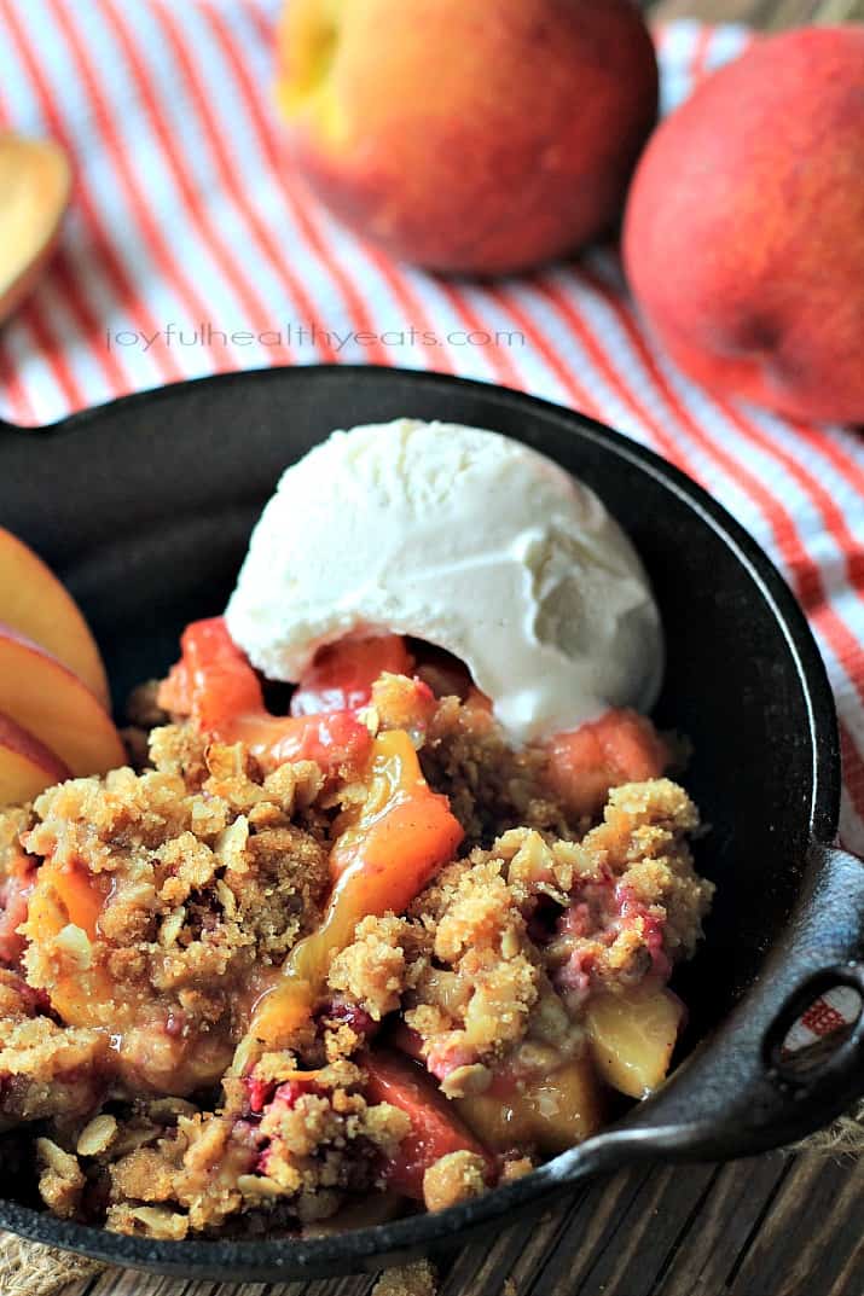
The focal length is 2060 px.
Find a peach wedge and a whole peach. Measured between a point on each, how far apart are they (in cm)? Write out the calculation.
Peach wedge: at (633, 1039), depth ≈ 28.7 cm
Whole peach: at (760, 227), depth ≈ 37.6 cm
Difference across the image ≈ 13.5 cm
Depth difference = 37.6 − 28.7 = 8.9 cm
Straight-line distance = √(difference across the image² + depth difference²) = √(13.5² + 8.9²) = 16.2 cm
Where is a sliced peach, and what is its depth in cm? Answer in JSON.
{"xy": [539, 1111], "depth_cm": 28.4}
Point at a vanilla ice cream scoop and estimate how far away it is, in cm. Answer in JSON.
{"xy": [456, 570], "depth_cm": 33.3}
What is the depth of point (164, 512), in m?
0.371
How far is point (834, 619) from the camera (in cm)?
36.9
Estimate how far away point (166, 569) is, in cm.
37.0
